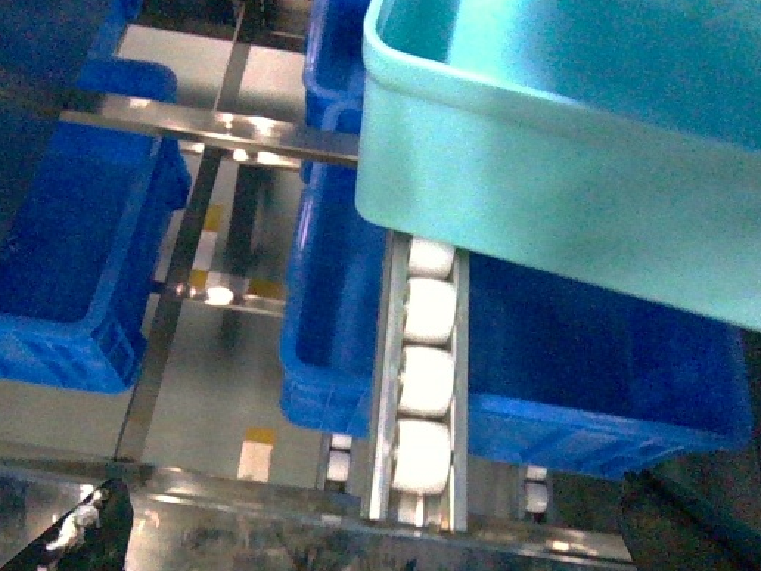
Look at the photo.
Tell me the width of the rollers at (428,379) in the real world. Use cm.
About 2.3 centimeters, judging by the image.
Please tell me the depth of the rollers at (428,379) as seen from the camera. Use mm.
265 millimeters from the camera.
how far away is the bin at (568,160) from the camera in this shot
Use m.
The bin at (568,160) sits about 0.216 meters away.
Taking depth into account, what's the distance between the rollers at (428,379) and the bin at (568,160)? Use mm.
Roughly 104 millimeters.
